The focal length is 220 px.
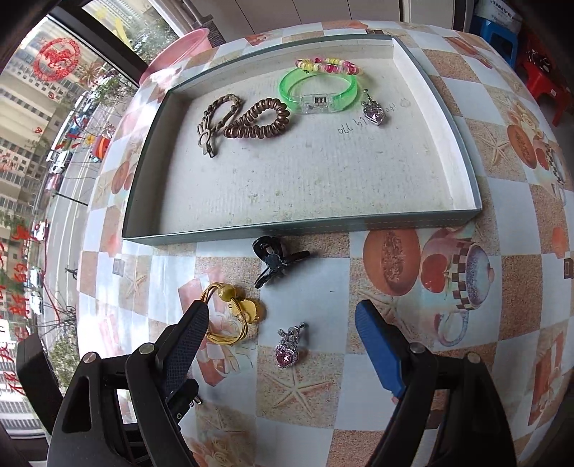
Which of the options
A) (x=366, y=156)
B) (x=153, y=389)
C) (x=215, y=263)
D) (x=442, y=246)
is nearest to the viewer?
(x=153, y=389)

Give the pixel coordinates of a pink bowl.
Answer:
[183, 50]

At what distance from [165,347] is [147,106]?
0.397m

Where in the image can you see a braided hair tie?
[215, 119]

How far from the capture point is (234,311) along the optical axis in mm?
158

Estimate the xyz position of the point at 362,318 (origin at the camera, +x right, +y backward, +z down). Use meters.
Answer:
(0.042, -0.104, 0.038)

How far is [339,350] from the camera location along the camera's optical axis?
0.135 meters

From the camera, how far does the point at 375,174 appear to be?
14.6 centimetres

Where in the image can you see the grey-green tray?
(323, 230)

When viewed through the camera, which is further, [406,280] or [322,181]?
[322,181]

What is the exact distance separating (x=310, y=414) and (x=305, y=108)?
249 mm

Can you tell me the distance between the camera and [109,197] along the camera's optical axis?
0.815 ft

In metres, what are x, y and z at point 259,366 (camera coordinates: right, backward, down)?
(-0.016, -0.149, 0.092)

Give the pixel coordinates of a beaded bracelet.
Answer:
(328, 66)

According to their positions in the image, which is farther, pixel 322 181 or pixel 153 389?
pixel 322 181

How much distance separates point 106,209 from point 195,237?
0.214m

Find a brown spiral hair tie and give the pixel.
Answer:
[258,121]

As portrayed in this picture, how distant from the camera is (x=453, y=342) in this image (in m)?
0.108

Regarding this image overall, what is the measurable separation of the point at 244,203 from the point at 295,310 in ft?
0.304

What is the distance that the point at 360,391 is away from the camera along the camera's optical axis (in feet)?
0.404

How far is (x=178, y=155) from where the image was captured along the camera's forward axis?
21.7cm

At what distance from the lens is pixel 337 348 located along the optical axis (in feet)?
0.443

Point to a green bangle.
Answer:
(319,89)
